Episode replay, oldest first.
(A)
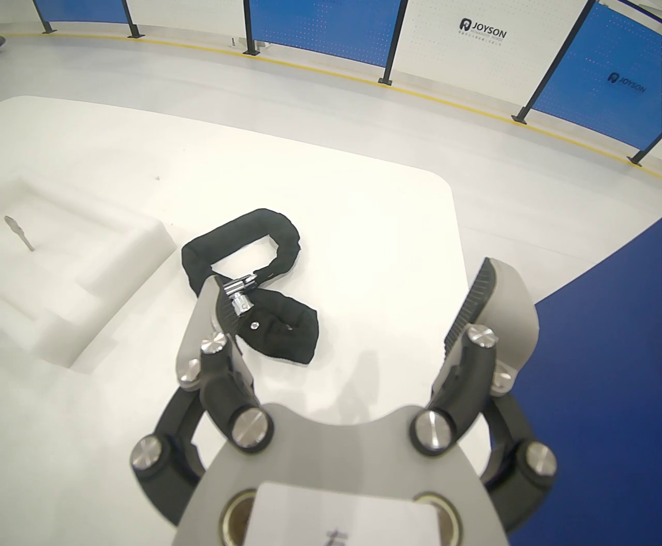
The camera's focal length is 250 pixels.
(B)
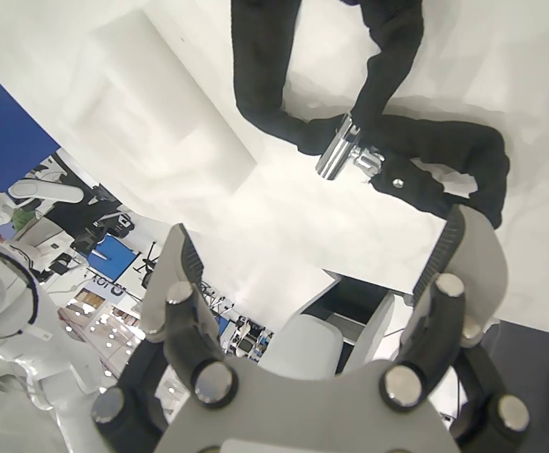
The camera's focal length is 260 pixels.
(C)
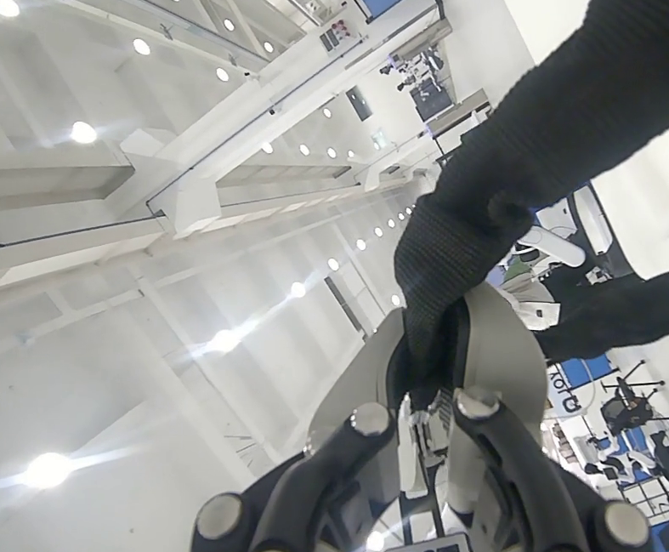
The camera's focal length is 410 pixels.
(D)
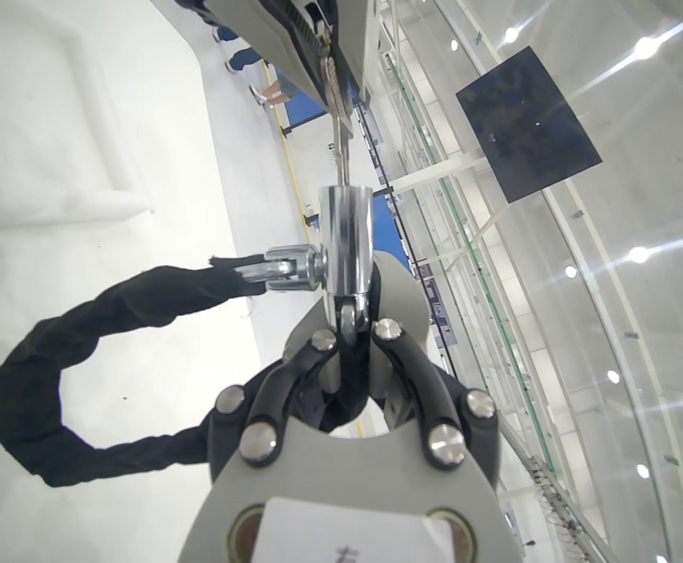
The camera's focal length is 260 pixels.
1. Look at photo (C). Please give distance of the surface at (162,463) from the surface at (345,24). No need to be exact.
20 feet.
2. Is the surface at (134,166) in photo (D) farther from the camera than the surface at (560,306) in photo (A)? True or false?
False.
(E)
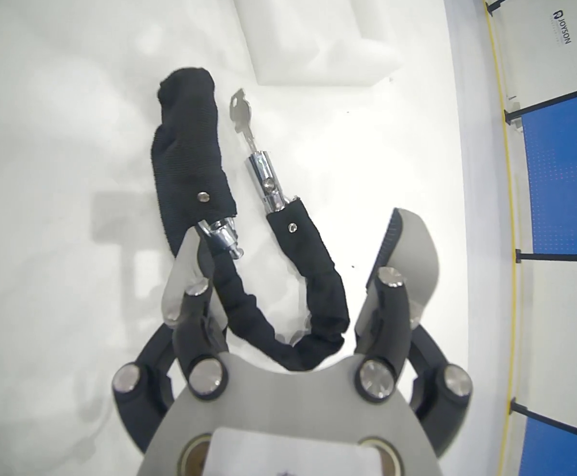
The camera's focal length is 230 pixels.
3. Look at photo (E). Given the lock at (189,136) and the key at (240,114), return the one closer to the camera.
The lock.
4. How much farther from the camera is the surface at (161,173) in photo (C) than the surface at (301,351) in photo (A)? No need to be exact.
19 feet.
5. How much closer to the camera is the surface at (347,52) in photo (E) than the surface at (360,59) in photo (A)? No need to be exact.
7 feet.
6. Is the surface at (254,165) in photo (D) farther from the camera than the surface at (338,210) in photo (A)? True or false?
True.
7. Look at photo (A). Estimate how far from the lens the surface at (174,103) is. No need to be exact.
6 feet.
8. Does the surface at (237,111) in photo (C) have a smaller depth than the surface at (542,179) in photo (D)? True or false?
False.
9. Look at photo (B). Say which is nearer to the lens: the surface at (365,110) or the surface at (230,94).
The surface at (365,110).
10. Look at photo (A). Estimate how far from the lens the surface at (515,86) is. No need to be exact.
8 feet.
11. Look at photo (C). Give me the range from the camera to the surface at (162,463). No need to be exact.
16 feet.
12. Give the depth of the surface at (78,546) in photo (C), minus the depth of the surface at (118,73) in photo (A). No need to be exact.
6 feet.
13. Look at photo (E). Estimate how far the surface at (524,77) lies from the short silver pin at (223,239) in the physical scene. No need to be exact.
12 feet.
